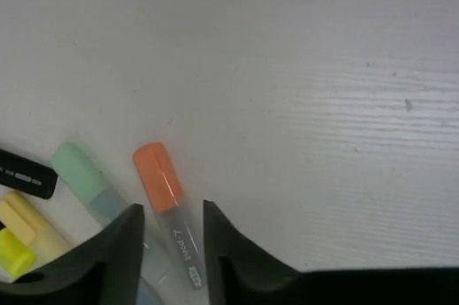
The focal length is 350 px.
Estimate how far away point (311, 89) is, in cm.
21.4
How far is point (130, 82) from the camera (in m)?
0.250
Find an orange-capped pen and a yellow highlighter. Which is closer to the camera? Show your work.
Orange-capped pen: pixel (153, 162), depth ~ 22.8 cm
Yellow highlighter: pixel (15, 210), depth ~ 25.9 cm
Compare the depths: 22.8 < 25.9
Answer: orange-capped pen
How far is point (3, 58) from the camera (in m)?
0.283
